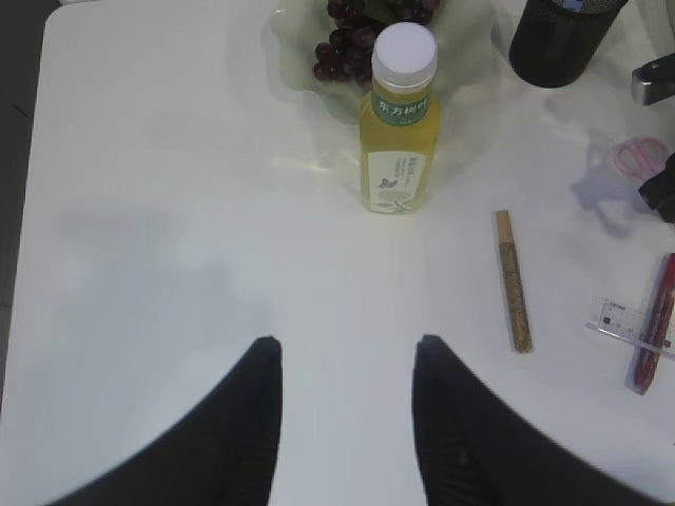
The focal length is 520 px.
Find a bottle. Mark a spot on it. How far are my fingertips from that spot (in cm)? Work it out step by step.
Where the fingertips would meet: pixel (347, 371), depth ≈ 12.0 cm
Bottle: pixel (399, 121), depth ≈ 36.0 cm
Ahead = object depth − fingertip depth = 36.0 − 12.0 = 24.0 cm
Right of the fingertips ≈ 4.0 cm
Down from the fingertips ≈ -11.1 cm
Total distance = √(ahead² + right² + down²) = √(24.0² + 4.0² + (-11.1)²) = 26.7 cm
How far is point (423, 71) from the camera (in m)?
0.318
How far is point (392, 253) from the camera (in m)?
0.483
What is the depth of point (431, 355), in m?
0.106
